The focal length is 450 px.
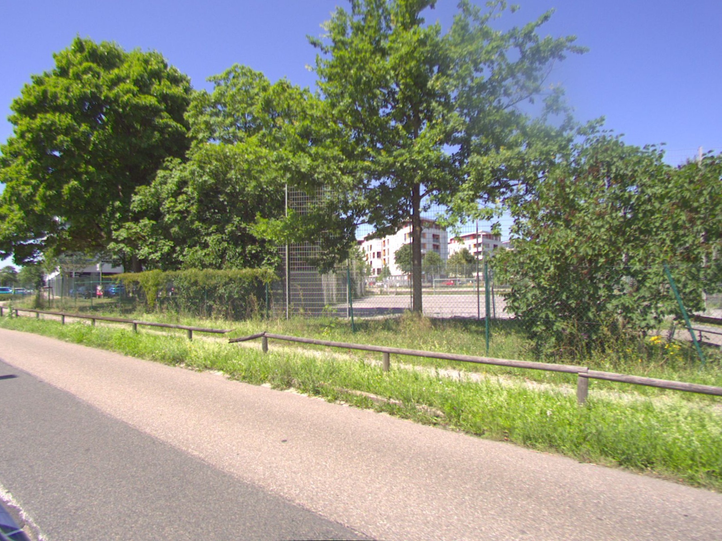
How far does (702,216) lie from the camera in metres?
7.58

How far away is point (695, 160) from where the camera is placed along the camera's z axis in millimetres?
8075

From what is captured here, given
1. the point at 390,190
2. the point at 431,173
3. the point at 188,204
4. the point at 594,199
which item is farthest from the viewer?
the point at 188,204

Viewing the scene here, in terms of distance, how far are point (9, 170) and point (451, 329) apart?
26269 mm

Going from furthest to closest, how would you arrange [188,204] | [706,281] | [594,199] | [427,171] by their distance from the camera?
[188,204] > [427,171] > [594,199] > [706,281]

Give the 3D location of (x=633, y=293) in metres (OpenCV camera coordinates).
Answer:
(4.99, 0.41, 8.58)

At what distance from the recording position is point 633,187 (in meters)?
7.73

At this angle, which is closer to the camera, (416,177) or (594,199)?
(594,199)

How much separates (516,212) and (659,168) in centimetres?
400

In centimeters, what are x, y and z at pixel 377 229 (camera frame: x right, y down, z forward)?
(65, -158, 1770)

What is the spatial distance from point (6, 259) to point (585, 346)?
29944 mm

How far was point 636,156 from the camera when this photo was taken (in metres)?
8.52

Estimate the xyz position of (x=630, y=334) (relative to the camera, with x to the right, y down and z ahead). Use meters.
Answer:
(3.93, 0.91, 6.84)

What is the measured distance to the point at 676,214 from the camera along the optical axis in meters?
8.86

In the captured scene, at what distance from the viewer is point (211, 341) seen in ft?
36.8

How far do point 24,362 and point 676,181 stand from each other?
1191 centimetres

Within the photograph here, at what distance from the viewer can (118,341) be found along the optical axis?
970 centimetres

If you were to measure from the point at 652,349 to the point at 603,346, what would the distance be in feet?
2.44

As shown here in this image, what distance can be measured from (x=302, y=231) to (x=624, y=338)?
28.8 ft

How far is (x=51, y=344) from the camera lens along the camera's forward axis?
10.6 m

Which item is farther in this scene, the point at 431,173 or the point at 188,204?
the point at 188,204

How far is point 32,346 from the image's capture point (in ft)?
33.1

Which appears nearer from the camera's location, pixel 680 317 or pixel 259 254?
pixel 680 317
